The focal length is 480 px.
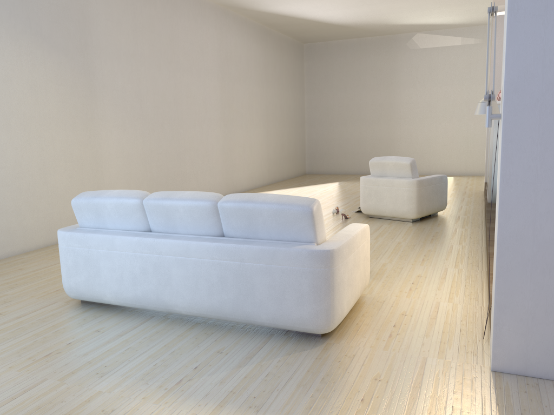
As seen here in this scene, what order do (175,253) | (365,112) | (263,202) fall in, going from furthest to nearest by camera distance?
(365,112) > (175,253) > (263,202)

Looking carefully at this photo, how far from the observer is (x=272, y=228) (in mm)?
2917

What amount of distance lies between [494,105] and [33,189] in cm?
470

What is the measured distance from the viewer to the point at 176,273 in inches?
123

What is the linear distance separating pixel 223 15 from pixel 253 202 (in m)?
7.18

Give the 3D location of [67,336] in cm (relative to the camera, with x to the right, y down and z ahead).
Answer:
(-132, 81, 301)

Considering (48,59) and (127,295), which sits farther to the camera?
(48,59)

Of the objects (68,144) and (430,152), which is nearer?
(68,144)

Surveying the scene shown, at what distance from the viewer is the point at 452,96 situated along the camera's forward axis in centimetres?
1190

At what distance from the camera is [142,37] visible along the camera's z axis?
22.7 ft

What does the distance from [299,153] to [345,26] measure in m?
3.53

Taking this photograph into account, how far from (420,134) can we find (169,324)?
10507mm

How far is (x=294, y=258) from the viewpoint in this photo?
2770 millimetres

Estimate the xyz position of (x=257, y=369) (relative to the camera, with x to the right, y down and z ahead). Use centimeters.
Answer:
(-10, 86, 253)

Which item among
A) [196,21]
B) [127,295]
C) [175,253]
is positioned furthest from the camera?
[196,21]

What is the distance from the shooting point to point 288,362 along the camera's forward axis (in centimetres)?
260

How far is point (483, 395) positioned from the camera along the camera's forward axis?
2224 mm

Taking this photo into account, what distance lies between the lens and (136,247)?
10.5 feet

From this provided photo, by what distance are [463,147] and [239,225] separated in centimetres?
1035

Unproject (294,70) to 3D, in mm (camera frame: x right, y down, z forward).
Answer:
(445, -3577, 12514)

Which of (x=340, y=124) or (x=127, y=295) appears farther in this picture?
(x=340, y=124)

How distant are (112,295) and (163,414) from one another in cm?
140

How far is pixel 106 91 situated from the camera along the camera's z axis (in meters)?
6.30
